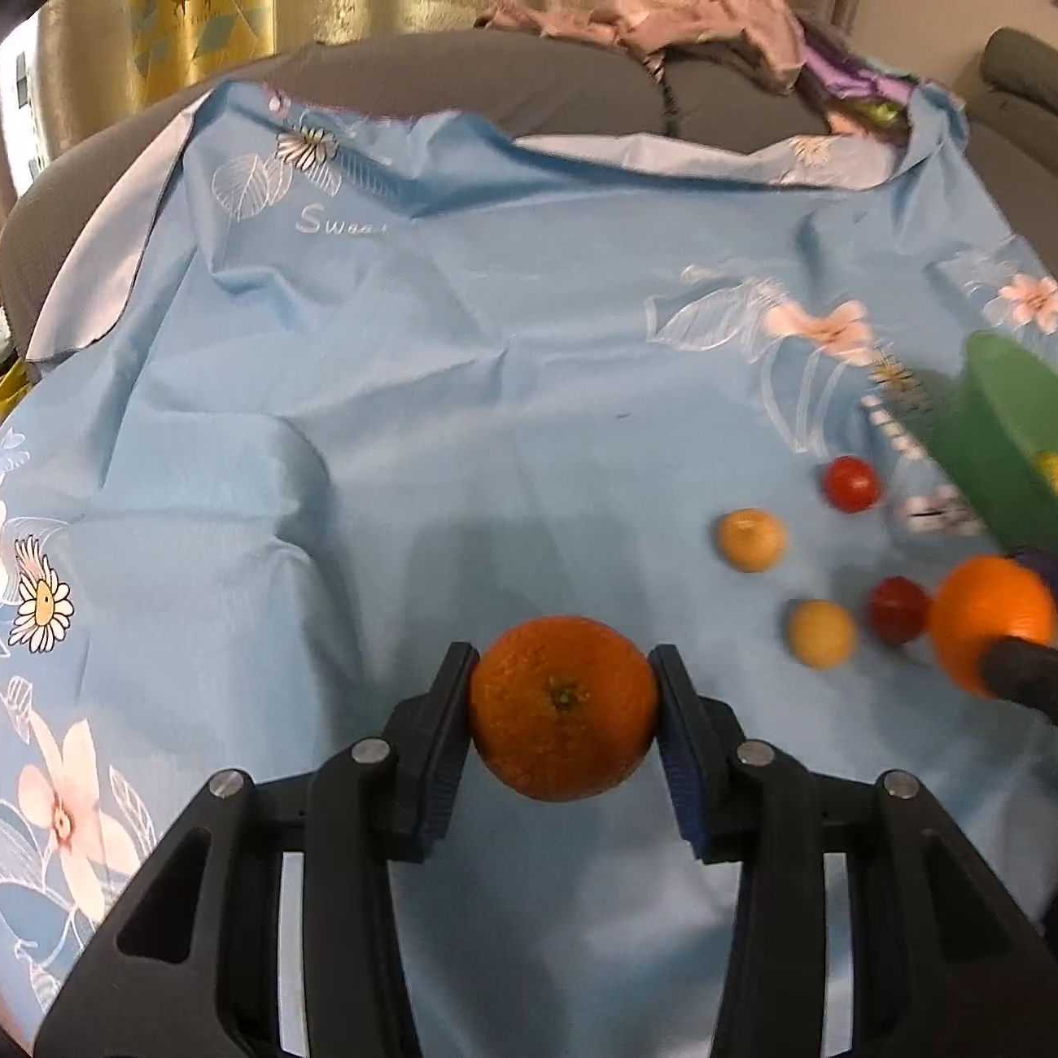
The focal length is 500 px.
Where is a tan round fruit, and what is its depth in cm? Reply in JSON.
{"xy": [751, 538], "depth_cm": 18.5}
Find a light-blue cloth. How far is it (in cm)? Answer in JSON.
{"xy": [412, 387], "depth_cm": 20.8}
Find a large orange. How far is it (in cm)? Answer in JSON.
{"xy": [561, 692], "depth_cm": 9.1}
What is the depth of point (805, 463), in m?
0.238
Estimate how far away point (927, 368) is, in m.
0.317
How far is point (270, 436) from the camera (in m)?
0.177
